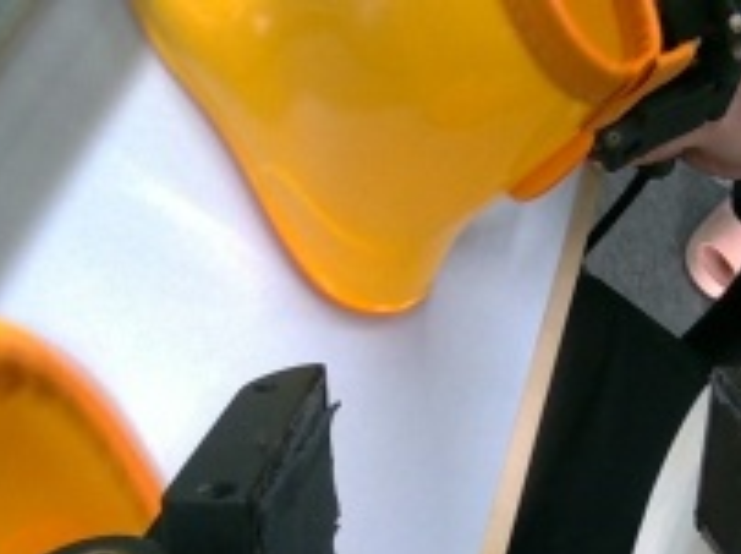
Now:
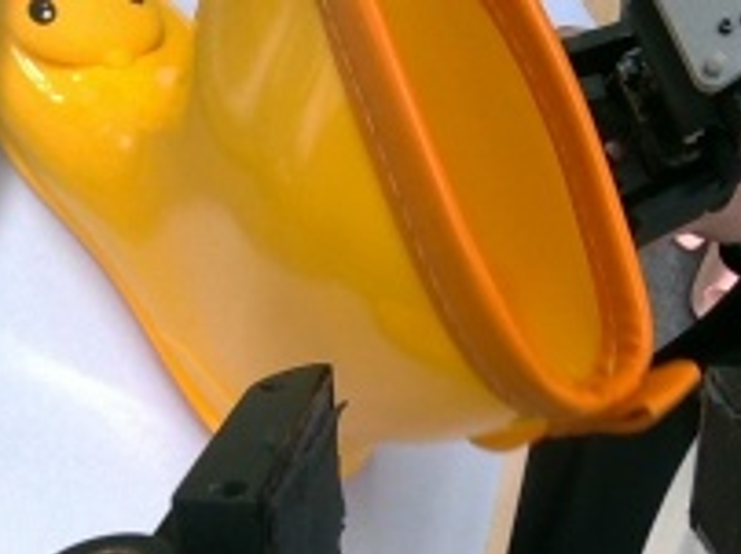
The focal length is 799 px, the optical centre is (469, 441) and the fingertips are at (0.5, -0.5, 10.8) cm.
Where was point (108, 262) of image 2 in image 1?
[223, 119]
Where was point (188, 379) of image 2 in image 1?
[281, 217]
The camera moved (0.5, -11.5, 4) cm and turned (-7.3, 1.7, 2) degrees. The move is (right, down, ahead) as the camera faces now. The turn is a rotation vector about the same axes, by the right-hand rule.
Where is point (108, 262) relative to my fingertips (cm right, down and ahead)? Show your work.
Match in image 1: (223, 119)
Lens distortion: small
Corrected for the turn = (223, 119) rotated by (7.3, -1.7, -2) degrees = (167, 0)
Shift in y = 0 - 262 = -262 px
Pixels from centre = 0 - 441 = -441 px
Depth = (focal length · move down - pixels from centre · move ahead) / shift = (799 · (-11.5) - (-441) · 4) / (-262) = (-9188.5 - (-1764)) / (-262) = -7424.5 / (-262) = 28.3 cm
Right of the camera = (x - centre x) · depth / focal length = (108 - 469) · 28.3 / 799 = -12.8 cm
Down from the camera = (y - centre y) · depth / focal length = (262 - 441) · 28.3 / 799 = -6.3 cm
From the fingertips = (right, down, depth) - fingertips = (-12.8, -6.3, 28.3) - (0.5, -0.5, 10.8) = (-13.3, -5.8, 17.5) cm
Would closing now pinch that exact spot? no
